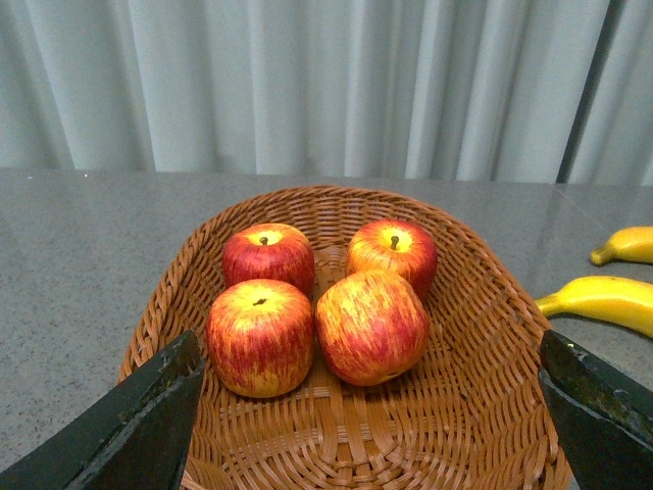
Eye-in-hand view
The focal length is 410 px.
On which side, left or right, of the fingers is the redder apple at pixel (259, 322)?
Left
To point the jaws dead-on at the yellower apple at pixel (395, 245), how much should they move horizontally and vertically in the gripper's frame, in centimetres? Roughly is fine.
Right 4 centimetres, then down 8 centimetres
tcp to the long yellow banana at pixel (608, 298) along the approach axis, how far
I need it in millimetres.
Around 191 millimetres
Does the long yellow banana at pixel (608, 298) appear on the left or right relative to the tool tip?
Right
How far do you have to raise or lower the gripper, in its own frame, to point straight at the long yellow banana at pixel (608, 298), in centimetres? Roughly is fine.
Down 13 centimetres
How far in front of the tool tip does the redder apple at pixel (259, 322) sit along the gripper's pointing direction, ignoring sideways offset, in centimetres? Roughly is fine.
Around 10 centimetres
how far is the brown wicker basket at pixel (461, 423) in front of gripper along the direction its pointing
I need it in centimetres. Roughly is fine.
Around 8 centimetres
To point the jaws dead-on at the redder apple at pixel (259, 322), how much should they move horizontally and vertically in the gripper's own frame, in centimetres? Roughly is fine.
Left 5 centimetres, then down 8 centimetres
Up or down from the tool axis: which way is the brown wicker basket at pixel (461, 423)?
Down
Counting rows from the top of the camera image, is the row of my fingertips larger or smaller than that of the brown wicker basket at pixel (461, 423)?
Smaller
